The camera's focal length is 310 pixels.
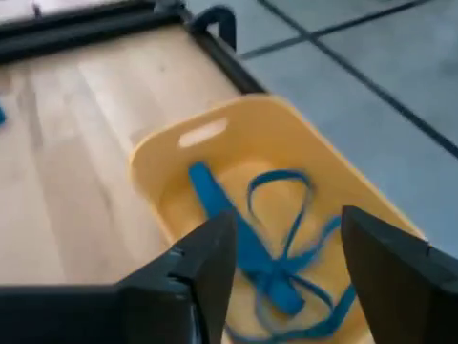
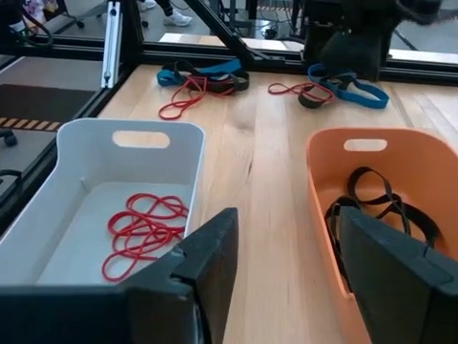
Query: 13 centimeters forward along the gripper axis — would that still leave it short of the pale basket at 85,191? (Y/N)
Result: Y
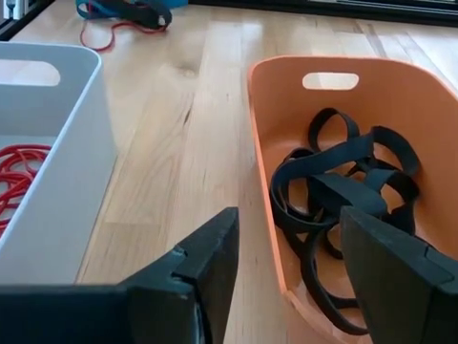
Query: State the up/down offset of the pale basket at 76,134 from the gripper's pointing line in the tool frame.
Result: 1.6 centimeters up
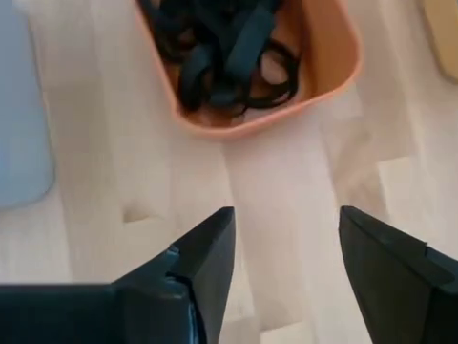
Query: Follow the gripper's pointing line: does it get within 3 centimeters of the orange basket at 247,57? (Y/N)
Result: N
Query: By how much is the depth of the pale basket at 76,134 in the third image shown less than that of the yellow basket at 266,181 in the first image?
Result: 14.1 centimeters
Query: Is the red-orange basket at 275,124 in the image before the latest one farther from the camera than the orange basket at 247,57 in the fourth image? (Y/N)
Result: Y
